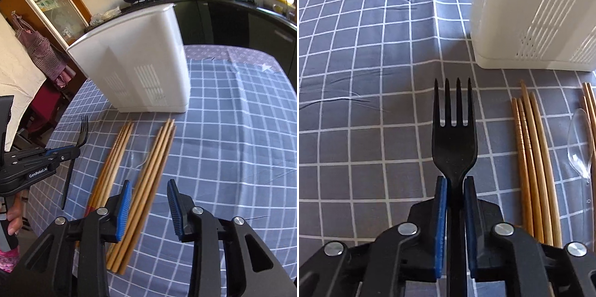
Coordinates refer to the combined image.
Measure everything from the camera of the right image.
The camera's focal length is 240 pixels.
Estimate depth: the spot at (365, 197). 156 millimeters or so.
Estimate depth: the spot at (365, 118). 172 millimeters or so.
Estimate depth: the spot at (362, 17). 203 millimeters or so.
